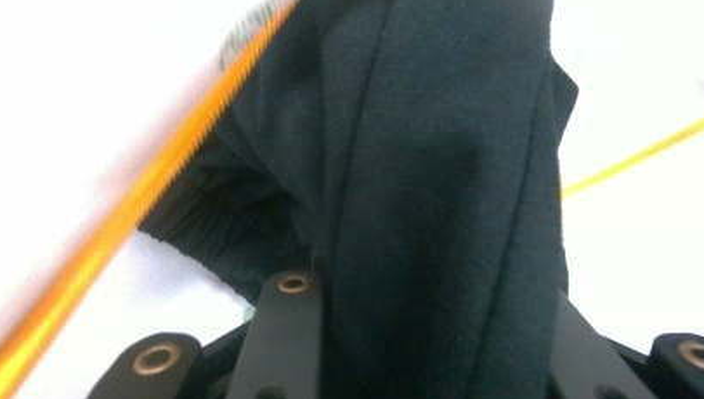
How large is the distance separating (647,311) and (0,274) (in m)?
0.297

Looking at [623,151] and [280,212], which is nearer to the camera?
[280,212]

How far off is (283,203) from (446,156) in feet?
0.281

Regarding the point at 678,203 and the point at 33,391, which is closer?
the point at 33,391

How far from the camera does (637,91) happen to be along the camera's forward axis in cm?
26.3

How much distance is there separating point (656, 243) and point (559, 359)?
23.7 centimetres

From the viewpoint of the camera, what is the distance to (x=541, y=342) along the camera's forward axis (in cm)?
5.5

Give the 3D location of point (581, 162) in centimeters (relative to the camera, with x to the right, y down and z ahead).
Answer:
(13.7, -2.2, 22.4)

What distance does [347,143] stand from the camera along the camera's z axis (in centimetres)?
7.1

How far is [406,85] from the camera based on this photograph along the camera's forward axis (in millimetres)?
63

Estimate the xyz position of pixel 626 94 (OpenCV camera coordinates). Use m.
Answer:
(0.188, -0.072, 0.257)

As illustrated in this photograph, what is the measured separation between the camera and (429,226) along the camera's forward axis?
0.062 m

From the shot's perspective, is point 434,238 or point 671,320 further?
point 671,320

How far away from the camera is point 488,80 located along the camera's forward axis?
0.060 metres

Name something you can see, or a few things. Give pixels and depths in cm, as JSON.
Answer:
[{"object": "dark cloth", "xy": [434, 167], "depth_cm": 6.1}]

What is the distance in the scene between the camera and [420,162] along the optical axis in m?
0.062

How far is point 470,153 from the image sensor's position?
0.058 metres

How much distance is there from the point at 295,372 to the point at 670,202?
0.959ft
